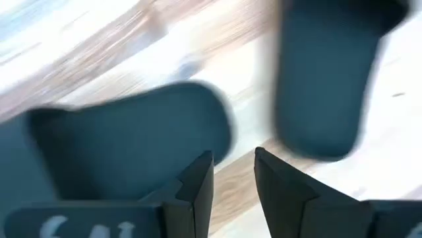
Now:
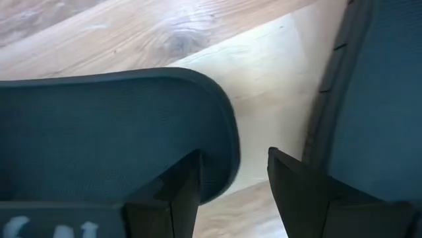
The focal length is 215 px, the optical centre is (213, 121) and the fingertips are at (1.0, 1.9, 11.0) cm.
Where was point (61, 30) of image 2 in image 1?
[113, 73]
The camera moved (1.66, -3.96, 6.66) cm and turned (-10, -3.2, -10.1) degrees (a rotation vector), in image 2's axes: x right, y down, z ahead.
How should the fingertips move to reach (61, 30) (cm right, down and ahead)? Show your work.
In image 1: (113, 73)
Lens distortion: small
Without the rotation = (113, 73) rotated by (10, 3.2, 10.1) degrees = (135, 17)
Shift in x = 135 - 61 = 74 px
Pixels from centre = 135 - 213 = -78 px
Depth = (focal length × move right - pixels from centre × move ahead) / shift = (215 × 1.66 - (-78) × 6.66) / 74 = (356.9 - (-519.48)) / 74 = 876.38 / 74 = 11.8 cm
Right of the camera ≈ -8.5 cm
Down from the camera ≈ -5.0 cm
From the fingertips = (right, down, depth) - fingertips = (-8.5, -5.0, 11.8) - (1.0, 1.9, 11.0) = (-9.5, -6.9, 0.8) cm
Is that point where the fingertips would close? no
